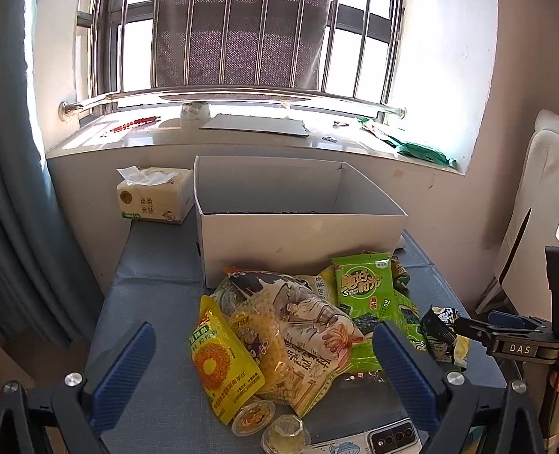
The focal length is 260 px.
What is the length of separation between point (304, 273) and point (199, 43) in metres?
0.865

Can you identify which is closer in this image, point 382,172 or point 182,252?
point 182,252

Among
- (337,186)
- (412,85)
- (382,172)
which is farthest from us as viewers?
(412,85)

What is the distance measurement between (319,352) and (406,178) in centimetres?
58.3

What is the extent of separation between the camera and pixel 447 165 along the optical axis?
70.5 cm

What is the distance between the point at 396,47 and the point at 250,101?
69.4cm

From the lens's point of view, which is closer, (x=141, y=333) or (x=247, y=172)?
(x=141, y=333)

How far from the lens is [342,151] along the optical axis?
0.583m

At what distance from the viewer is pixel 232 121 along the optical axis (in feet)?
2.300

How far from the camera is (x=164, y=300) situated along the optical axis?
0.319m

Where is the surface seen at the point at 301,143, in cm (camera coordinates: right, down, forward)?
(5.2, -19.1, 58.5)

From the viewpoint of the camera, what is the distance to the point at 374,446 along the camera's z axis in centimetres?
18.1

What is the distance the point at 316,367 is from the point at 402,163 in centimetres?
57.3

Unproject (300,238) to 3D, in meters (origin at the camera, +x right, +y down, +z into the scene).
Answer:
(0.027, 0.014, 0.330)

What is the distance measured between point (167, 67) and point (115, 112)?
31.5 centimetres

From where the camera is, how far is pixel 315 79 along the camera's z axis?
2.929ft

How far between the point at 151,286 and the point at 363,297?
0.284 m

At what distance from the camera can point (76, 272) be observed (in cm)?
54.4

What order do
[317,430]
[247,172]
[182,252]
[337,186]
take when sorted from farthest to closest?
[337,186], [247,172], [182,252], [317,430]

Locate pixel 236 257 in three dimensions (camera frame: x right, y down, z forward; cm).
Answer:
(-5.4, 3.8, 32.7)

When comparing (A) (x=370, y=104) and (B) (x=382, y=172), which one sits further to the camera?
(A) (x=370, y=104)

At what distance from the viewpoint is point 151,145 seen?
49.8cm

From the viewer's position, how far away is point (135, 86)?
790mm
